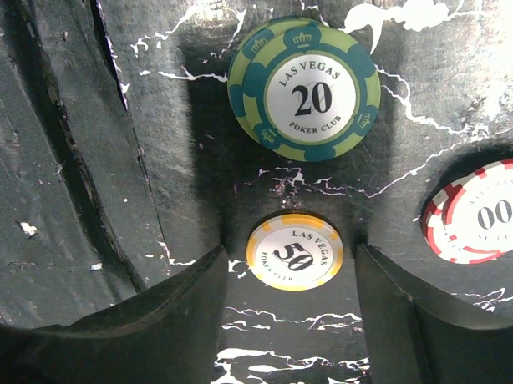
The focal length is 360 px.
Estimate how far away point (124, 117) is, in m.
0.125
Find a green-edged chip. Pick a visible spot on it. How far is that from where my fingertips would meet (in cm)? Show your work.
Where the fingertips would meet: pixel (292, 250), depth: about 14.9 cm
Green-edged chip: pixel (310, 88), depth: about 10.4 cm
Ahead = object depth - fingertip depth = 10.4 - 14.9 = -4.5 cm
Right of the fingertips: about 0.6 cm
Down from the fingertips: about -5.2 cm
Straight-line distance = sqrt(ahead^2 + right^2 + down^2) = sqrt((-4.5)^2 + 0.6^2 + (-5.2)^2) = 6.9 cm
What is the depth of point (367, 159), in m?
0.128
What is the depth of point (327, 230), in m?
0.142
